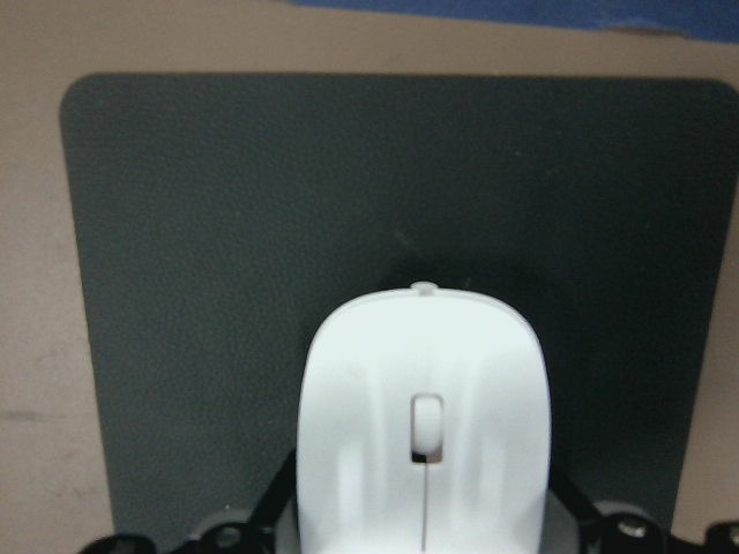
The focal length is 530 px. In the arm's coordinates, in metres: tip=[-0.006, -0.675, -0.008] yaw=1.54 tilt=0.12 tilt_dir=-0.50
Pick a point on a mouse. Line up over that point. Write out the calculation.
Mouse: pixel (424, 414)
Going straight down, the gripper lands at: (412, 473)
Error right in the picture ≈ 0.002 m
Error up in the picture ≈ 0.037 m
Picture right, in the arm's axes = (cos(yaw), sin(yaw)) = (cos(1.54), sin(1.54)) = (0.031, 1.000)
Picture up, in the arm's axes = (-sin(yaw), cos(yaw)) = (-1.000, 0.031)
Move = error right · picture right + error up · picture up = 0.002 · (0.031, 1.000) + 0.037 · (-1.000, 0.031) = (-0.037, 0.003) m
Goal = tip + move = (-0.006, -0.675) + (-0.037, 0.003) = (-0.043, -0.672) m
Length of the move = √((-0.037)² + 0.003²) = 0.037 m
Lined up before moving (within 0.02 m)? 0.037 ≥ 0.02, so no
